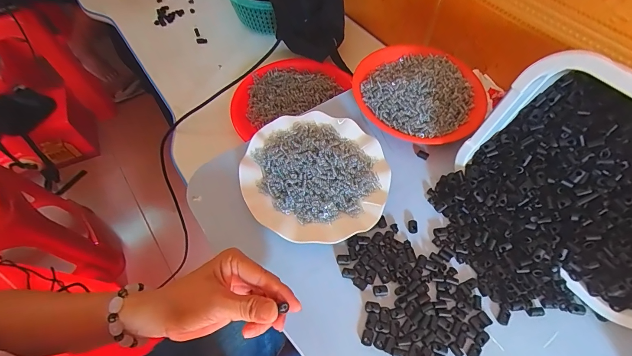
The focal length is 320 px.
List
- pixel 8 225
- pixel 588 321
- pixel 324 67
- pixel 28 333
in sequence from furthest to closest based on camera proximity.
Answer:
pixel 8 225 > pixel 324 67 > pixel 588 321 > pixel 28 333

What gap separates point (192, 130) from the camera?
1.770ft

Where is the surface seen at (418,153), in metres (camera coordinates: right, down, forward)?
(0.142, -0.035, 0.444)

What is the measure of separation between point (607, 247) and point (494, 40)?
13.06 inches

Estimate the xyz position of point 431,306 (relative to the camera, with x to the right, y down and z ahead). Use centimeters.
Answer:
(12.3, 13.8, 34.3)

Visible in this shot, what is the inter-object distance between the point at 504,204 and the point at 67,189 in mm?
1334

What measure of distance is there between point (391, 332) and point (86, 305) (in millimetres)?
296

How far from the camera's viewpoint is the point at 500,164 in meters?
0.38

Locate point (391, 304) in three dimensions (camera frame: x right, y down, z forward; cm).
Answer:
(8.1, 13.7, 34.6)

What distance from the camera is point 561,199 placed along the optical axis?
0.35 metres

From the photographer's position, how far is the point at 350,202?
0.39 metres

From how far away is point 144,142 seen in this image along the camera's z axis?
1.31 m

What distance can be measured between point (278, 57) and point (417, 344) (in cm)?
52.4

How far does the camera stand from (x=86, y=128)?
1265mm

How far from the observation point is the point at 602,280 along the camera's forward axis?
0.33m

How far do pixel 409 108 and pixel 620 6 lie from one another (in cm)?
24.0

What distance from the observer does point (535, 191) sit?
358 millimetres

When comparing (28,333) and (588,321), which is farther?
(588,321)

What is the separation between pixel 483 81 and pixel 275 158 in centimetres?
36.4

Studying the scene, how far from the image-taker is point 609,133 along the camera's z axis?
32.9 centimetres

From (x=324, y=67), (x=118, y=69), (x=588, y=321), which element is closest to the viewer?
(x=588, y=321)

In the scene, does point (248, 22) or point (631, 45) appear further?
point (248, 22)

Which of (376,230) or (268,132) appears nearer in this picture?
(376,230)
